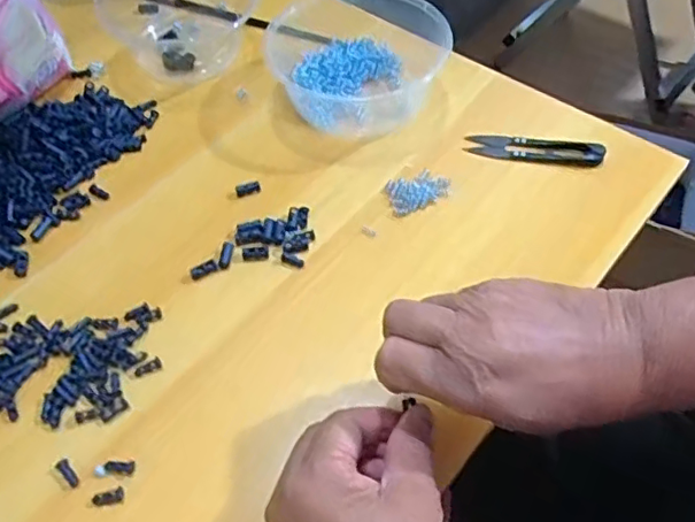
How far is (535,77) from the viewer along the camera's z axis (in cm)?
126.1

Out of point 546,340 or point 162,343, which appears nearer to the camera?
point 546,340

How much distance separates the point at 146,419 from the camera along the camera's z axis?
1.247 feet

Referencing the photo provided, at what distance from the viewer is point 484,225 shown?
18.30 inches

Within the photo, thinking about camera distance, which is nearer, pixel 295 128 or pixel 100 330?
pixel 100 330

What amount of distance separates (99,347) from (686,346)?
0.329 m

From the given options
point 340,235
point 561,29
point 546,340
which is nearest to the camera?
point 546,340

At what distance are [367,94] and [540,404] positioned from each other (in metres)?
0.321

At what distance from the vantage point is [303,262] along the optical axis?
0.444 m

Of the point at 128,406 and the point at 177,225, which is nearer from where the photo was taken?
the point at 128,406

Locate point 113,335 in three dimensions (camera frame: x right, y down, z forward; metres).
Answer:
(-0.150, 0.047, 0.412)

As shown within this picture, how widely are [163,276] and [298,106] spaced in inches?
7.08

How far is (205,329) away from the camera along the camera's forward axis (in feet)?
1.366

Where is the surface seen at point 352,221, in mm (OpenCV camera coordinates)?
(3, -28, 459)

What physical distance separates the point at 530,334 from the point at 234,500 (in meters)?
0.185

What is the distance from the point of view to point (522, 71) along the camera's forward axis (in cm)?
124.7

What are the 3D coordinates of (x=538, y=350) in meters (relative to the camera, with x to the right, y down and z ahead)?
(0.086, 0.040, 0.290)

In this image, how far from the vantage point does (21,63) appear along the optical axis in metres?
0.504

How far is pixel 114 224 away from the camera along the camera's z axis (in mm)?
470

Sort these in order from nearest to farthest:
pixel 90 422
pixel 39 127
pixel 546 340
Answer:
pixel 546 340 < pixel 90 422 < pixel 39 127

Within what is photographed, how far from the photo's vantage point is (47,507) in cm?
35.4

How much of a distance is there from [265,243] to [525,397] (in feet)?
0.744

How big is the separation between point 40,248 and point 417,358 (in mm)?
299
